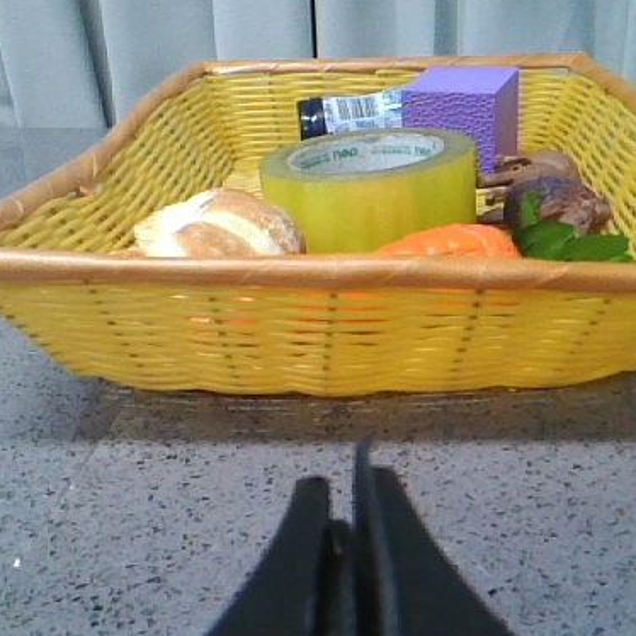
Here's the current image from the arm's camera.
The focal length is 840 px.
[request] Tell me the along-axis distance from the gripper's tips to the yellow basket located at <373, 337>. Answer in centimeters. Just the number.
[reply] 15.8
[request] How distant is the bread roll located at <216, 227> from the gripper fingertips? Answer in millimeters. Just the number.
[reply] 237
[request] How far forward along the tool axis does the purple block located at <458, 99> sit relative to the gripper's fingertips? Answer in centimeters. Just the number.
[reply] 42.1
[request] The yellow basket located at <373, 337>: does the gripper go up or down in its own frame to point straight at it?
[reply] down
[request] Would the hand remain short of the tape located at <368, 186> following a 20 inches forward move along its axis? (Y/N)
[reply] N
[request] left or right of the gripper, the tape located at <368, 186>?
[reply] right
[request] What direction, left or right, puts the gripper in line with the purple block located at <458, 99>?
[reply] right
